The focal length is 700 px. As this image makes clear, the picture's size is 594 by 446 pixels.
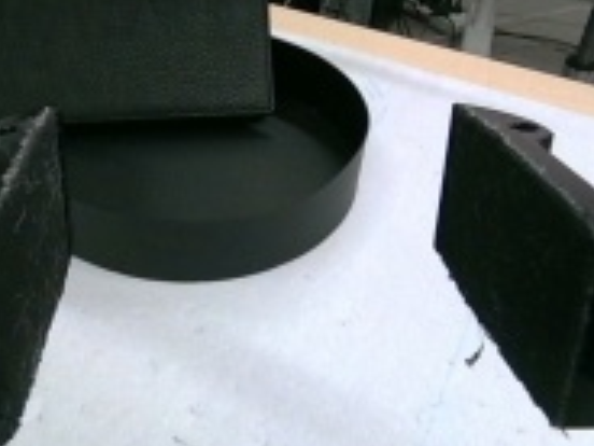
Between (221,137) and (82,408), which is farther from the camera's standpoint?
(221,137)

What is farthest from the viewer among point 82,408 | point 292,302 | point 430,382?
point 292,302

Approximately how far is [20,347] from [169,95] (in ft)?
0.80

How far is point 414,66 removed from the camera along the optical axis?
0.41 m

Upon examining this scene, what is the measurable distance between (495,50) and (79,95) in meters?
1.69

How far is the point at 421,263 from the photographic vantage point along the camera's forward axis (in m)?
0.28

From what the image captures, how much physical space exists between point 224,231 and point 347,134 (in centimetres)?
10.4

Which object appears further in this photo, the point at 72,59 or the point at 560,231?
the point at 72,59

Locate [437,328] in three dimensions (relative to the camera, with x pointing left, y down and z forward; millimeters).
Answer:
(-48, 36, 255)

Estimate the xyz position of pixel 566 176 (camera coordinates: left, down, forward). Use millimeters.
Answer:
(-34, -6, 94)

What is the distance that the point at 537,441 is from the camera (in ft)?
0.73

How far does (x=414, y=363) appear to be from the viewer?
241 mm

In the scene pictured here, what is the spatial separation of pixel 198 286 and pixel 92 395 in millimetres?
59

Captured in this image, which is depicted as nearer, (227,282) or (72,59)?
(227,282)

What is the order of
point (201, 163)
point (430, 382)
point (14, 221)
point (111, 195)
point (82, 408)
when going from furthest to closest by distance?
point (201, 163), point (111, 195), point (430, 382), point (82, 408), point (14, 221)

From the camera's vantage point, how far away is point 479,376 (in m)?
0.24

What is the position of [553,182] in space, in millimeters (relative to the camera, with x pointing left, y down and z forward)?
(-31, -5, 90)

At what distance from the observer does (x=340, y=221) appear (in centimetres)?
28.9

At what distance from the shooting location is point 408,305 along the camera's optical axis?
0.857 feet

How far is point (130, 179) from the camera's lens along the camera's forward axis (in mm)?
300

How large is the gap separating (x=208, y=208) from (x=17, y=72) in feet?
0.36

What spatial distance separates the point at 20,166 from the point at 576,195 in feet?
0.23

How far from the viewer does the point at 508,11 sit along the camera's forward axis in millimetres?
1999
